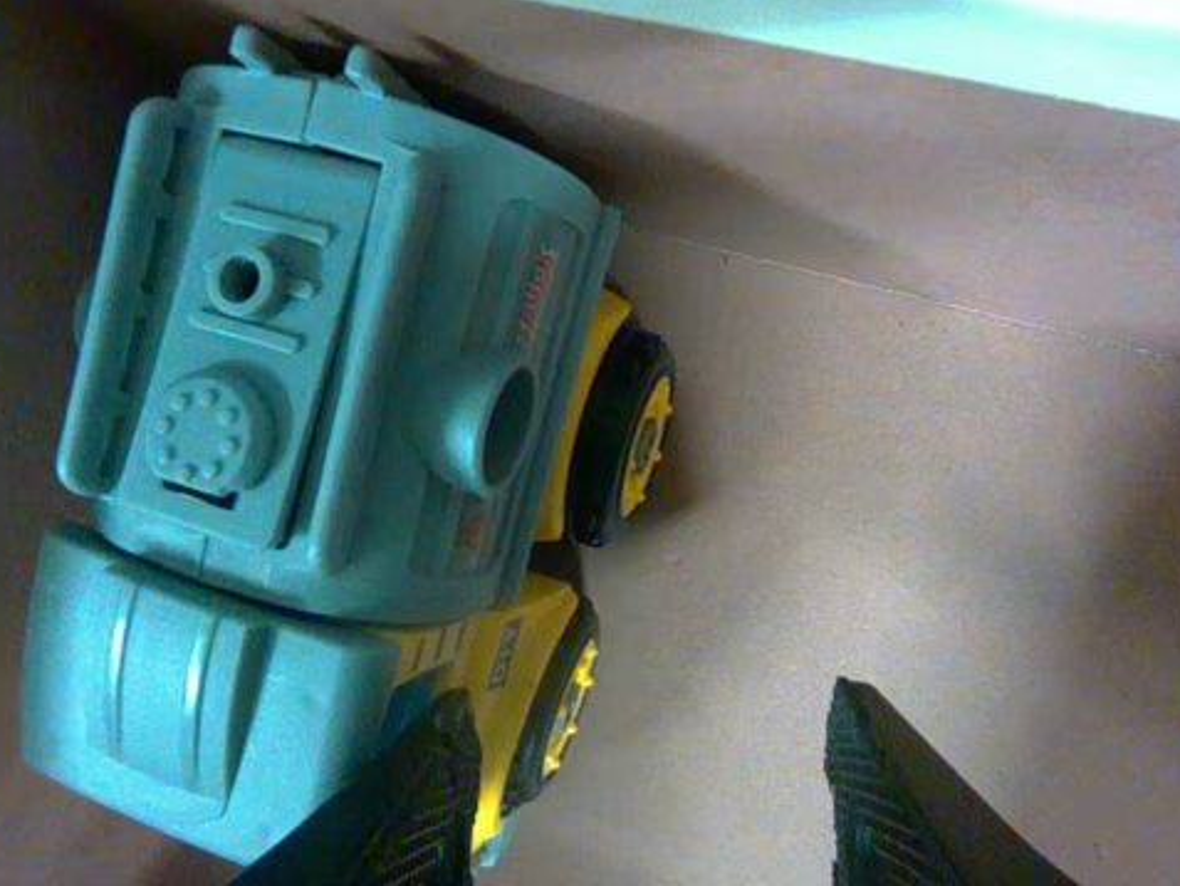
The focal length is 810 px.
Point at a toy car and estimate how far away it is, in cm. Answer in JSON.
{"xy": [372, 404], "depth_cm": 7.3}
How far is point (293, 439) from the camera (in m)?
0.072
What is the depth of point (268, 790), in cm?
7.7
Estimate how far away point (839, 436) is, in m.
0.136
